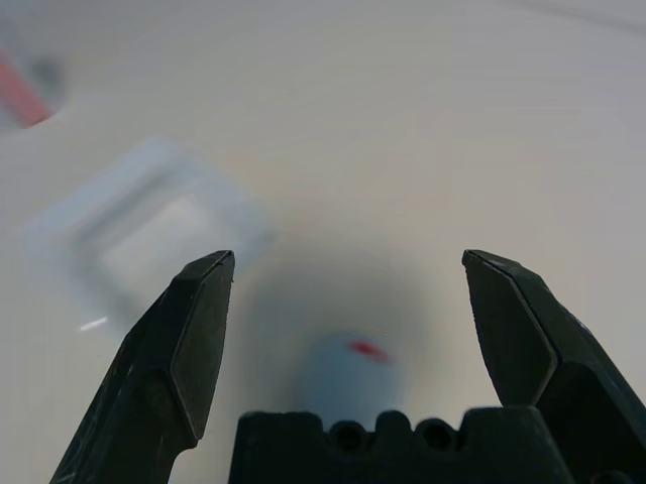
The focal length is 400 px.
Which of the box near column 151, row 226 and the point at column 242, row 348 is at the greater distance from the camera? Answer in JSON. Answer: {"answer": "box near column 151, row 226"}
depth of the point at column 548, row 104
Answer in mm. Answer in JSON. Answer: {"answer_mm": 300}
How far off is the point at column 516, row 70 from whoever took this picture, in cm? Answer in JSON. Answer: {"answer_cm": 32.9}
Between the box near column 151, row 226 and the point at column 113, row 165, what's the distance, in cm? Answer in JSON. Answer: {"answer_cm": 9.0}
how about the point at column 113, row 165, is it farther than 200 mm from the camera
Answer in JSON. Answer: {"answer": true}
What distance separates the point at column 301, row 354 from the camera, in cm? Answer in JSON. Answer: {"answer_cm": 21.5}
